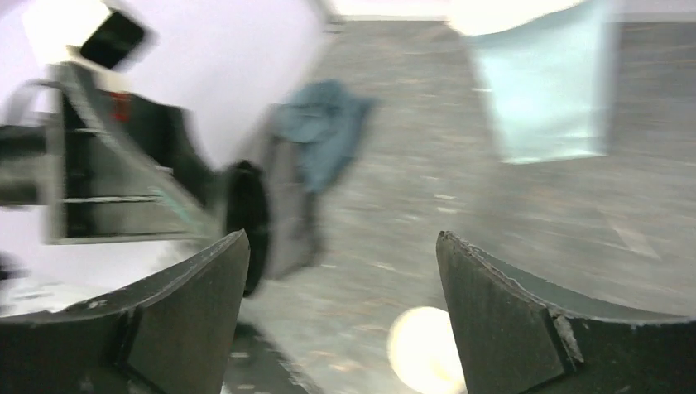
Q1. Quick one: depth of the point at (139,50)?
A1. Roughly 0.259 meters.

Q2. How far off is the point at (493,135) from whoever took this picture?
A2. 0.556 meters, roughly.

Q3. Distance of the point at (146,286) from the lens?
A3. The point at (146,286) sits about 0.087 meters away.

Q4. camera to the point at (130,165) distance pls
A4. It's 0.199 meters away.

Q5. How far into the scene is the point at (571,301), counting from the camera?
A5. Somewhere near 0.076 meters.

